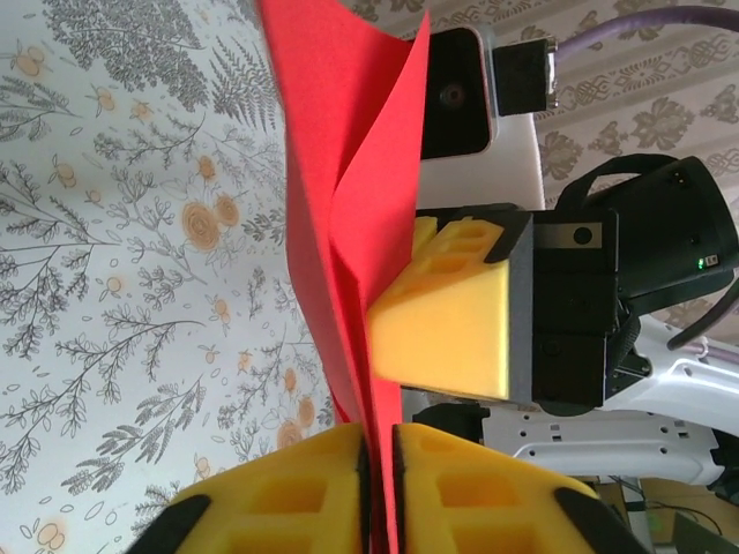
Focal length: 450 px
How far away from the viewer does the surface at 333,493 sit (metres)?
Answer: 0.065m
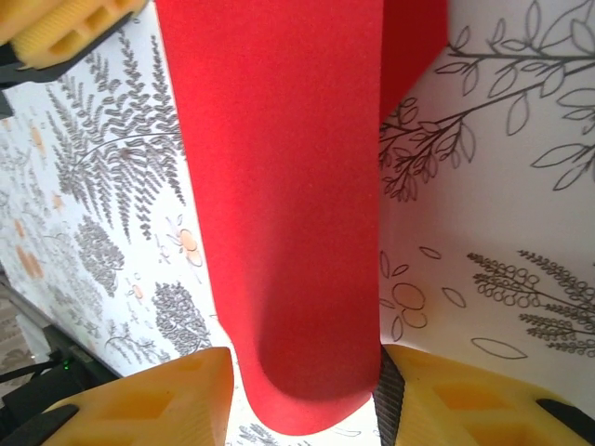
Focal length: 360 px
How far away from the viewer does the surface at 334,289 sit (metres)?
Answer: 0.078m
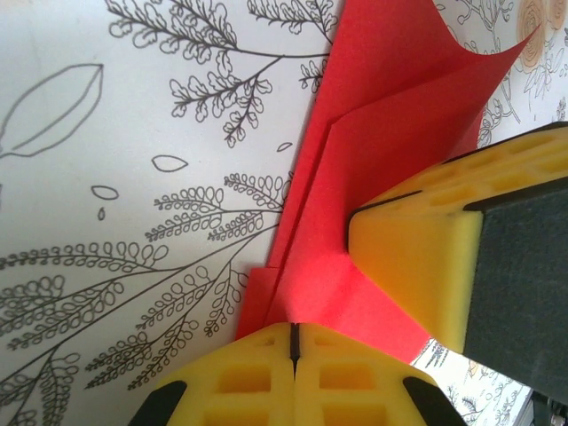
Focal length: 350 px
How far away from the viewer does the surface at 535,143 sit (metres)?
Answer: 0.093m
